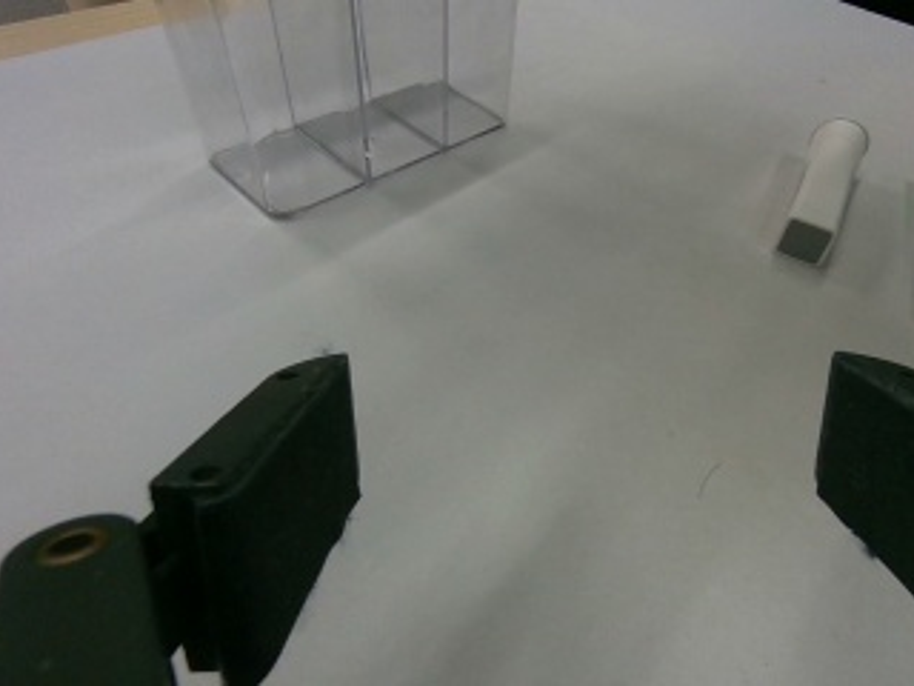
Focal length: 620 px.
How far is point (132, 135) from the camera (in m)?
0.268
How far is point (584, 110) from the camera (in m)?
0.327
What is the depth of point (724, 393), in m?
0.205
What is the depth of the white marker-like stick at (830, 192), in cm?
25.0
